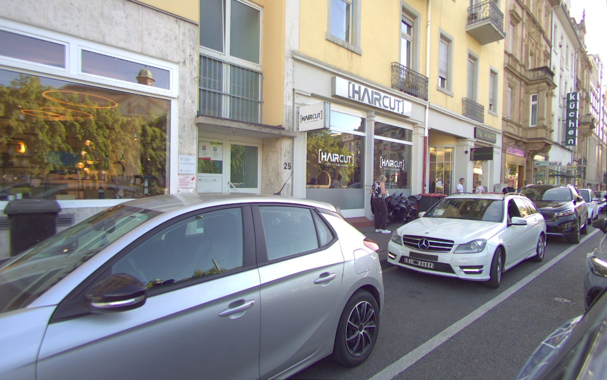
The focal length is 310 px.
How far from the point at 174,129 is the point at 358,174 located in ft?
19.9

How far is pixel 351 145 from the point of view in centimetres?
1043

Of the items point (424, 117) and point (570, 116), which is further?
point (570, 116)

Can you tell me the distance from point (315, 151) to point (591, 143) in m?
45.0

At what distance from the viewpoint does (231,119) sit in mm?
6538

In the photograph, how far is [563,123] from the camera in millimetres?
29052

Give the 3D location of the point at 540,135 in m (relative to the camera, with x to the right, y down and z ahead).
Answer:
(15.91, -3.23, 20.70)

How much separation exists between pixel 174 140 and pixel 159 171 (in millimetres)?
1340

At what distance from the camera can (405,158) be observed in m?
12.1

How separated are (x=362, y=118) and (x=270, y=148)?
12.5 ft

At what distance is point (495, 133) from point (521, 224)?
13.6 m

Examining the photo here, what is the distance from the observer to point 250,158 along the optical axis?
8.85m

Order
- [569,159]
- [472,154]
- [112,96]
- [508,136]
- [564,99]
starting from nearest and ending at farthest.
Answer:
[112,96]
[472,154]
[508,136]
[564,99]
[569,159]

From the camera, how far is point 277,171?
308 inches

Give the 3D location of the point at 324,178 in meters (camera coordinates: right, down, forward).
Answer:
(1.28, -0.41, 16.25)

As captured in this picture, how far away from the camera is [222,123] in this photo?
21.1 ft

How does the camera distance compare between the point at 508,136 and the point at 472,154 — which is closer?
the point at 472,154

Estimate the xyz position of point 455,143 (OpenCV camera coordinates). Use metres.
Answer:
(7.64, -2.02, 15.39)

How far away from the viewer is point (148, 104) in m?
7.79

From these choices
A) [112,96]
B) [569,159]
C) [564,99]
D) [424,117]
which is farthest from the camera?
[569,159]

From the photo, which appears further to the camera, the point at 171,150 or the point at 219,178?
the point at 219,178

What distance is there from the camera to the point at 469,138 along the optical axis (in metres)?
15.1

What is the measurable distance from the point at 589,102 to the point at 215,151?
51.1 meters
